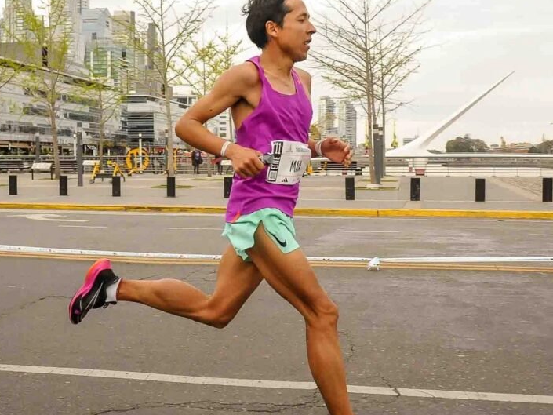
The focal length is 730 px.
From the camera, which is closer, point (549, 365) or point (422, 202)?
point (549, 365)

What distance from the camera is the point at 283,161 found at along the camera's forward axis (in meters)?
3.10

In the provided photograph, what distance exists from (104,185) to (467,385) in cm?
2532

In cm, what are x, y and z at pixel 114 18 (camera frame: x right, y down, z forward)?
(-695, -811, 3166)

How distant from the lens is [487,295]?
6304 millimetres

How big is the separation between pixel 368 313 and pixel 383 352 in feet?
3.64

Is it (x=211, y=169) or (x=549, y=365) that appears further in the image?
(x=211, y=169)

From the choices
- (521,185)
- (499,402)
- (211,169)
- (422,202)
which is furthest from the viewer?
(211,169)

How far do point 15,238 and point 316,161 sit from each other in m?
34.6

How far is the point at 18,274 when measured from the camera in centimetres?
754

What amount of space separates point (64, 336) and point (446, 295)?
10.4 ft

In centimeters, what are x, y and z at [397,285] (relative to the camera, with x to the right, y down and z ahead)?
(113, 73, 680)

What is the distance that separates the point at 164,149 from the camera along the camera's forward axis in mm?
60725

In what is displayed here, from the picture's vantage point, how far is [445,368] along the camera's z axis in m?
4.20

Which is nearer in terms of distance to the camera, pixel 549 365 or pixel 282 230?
pixel 282 230

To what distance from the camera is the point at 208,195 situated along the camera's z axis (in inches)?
829

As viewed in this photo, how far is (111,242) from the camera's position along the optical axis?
34.5 ft

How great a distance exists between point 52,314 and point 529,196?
16.8 m

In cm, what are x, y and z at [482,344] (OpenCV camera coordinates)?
(133, 89, 470)

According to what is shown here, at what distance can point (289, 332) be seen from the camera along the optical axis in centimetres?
508

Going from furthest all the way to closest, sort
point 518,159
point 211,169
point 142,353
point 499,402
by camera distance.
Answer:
point 518,159
point 211,169
point 142,353
point 499,402

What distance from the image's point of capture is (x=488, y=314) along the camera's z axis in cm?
557

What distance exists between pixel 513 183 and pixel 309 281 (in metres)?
28.1
